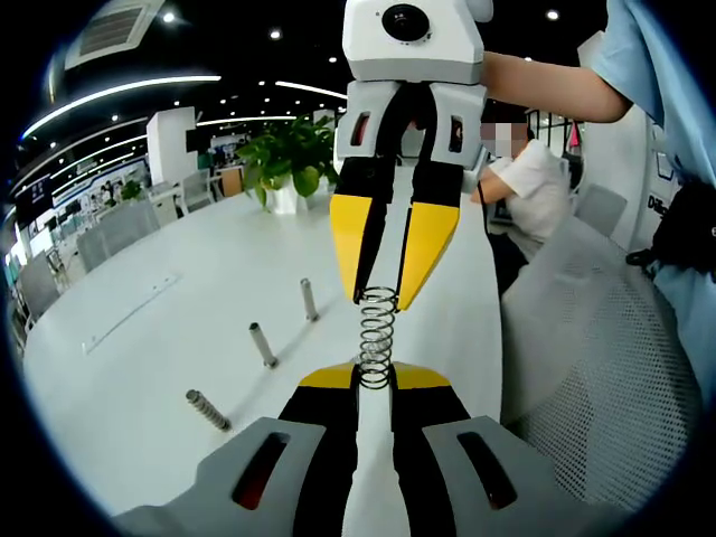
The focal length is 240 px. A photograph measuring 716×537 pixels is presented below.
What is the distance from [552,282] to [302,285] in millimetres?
290

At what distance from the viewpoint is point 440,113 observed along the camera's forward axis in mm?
99

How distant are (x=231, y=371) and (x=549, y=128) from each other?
5.091 metres

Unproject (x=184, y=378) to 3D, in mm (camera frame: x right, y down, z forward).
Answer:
(-211, 135, 187)

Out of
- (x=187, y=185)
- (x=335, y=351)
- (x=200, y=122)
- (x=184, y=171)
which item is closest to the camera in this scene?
(x=335, y=351)

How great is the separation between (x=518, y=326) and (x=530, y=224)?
2.295ft

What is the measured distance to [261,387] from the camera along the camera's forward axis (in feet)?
0.644

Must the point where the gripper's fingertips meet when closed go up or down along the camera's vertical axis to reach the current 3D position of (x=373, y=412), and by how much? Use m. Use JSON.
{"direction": "down", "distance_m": 0.073}

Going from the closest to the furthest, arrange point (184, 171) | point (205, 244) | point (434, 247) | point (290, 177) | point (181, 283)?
point (434, 247)
point (181, 283)
point (205, 244)
point (290, 177)
point (184, 171)

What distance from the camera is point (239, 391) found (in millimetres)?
189

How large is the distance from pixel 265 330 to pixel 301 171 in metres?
0.460

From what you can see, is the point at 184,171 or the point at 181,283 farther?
the point at 184,171

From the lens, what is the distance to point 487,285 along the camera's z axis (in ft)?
1.097

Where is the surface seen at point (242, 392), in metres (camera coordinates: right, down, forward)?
(-0.126, 0.131, 0.188)

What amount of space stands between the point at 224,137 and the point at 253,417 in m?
6.618

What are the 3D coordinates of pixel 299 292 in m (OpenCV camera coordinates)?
(-0.100, 0.045, 0.340)

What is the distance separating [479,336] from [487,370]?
51 millimetres

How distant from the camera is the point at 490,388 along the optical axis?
184 millimetres

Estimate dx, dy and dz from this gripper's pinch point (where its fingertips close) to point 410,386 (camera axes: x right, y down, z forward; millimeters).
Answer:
(14, -9, -31)

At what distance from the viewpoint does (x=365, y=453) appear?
0.467ft

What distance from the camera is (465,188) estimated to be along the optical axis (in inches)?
3.90

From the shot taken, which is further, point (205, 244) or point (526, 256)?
point (526, 256)

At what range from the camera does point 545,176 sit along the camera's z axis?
23.99 inches

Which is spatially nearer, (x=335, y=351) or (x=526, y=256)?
(x=335, y=351)

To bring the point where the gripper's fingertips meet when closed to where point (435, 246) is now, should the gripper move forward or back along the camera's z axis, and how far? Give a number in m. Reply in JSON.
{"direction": "back", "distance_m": 0.025}

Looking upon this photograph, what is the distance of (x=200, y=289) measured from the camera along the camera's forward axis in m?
0.346

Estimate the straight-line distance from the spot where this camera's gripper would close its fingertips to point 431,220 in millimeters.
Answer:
82
